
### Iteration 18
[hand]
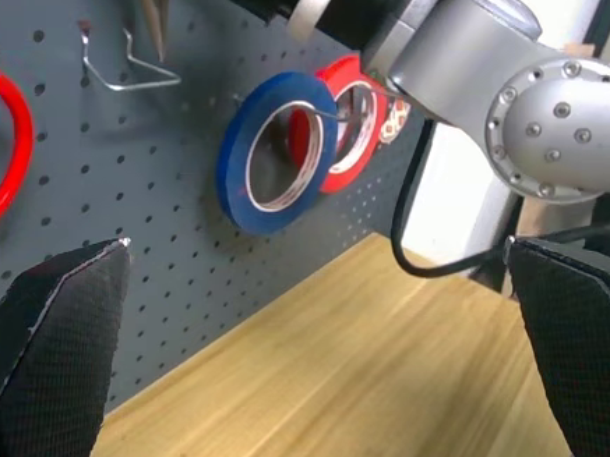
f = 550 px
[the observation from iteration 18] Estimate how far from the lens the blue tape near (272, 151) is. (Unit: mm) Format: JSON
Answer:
{"value_mm": 405}

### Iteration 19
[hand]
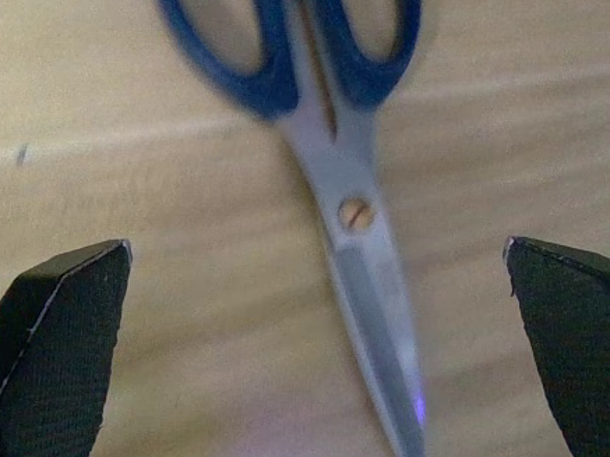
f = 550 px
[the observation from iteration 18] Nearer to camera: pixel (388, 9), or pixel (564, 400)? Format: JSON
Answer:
{"value": "pixel (564, 400)"}
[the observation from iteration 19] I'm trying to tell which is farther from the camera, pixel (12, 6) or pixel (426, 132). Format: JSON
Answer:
{"value": "pixel (426, 132)"}
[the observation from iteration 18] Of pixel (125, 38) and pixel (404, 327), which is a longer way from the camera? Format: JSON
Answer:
{"value": "pixel (404, 327)"}
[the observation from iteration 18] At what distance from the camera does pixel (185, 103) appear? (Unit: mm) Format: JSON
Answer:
{"value_mm": 318}
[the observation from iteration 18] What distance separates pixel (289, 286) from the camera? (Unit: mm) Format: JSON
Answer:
{"value_mm": 543}
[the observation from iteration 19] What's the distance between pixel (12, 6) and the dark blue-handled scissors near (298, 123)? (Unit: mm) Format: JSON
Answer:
{"value_mm": 76}
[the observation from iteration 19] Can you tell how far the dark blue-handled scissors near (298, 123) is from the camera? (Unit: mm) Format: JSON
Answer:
{"value_mm": 142}
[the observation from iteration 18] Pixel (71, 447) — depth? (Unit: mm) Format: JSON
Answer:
{"value_mm": 74}
